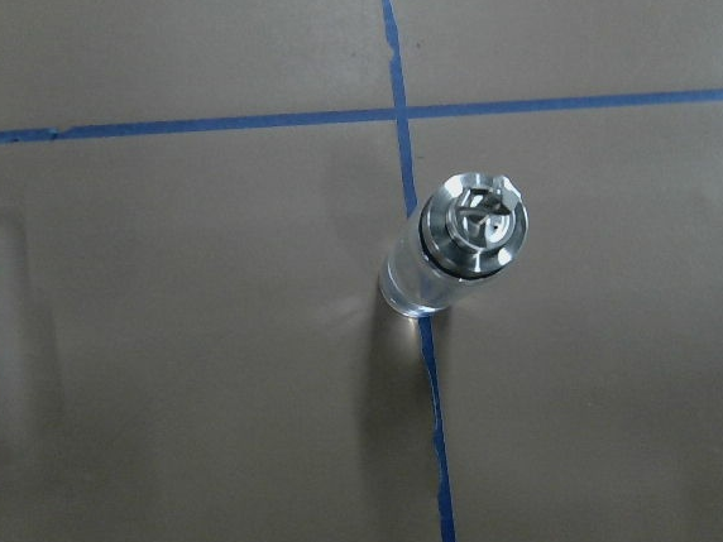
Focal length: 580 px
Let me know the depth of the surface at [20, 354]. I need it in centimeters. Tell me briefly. 41.2 centimeters from the camera.
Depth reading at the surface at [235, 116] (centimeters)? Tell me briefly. Maybe 45.8 centimeters.
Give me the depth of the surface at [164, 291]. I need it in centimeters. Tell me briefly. Maybe 43.1 centimeters.
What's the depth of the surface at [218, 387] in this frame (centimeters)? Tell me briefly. Close to 42.4 centimeters.
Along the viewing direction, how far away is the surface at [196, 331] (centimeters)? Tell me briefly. Close to 42.9 centimeters.
